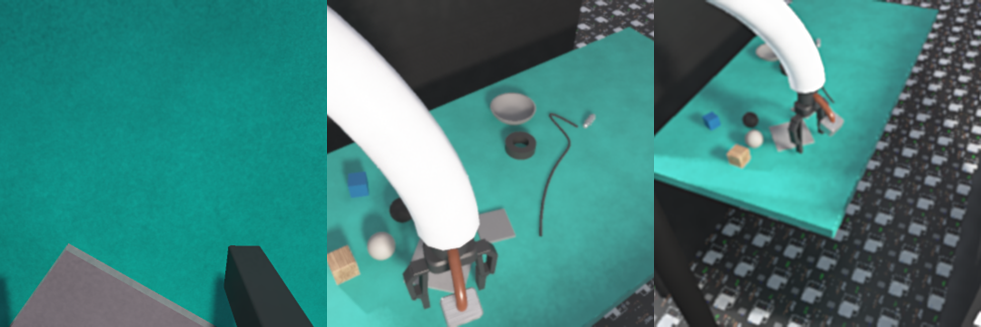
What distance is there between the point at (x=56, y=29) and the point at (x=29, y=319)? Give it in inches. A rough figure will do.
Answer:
4 inches.
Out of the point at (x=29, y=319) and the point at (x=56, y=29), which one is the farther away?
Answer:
The point at (x=29, y=319).
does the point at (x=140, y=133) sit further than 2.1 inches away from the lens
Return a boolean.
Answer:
True
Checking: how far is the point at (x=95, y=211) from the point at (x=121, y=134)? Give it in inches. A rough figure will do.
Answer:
1 inch.
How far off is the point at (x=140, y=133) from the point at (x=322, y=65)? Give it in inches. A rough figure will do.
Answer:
2 inches.
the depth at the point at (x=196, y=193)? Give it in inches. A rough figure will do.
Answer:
4 inches.
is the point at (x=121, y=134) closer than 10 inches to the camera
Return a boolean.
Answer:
True
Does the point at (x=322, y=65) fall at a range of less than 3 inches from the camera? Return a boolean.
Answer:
False
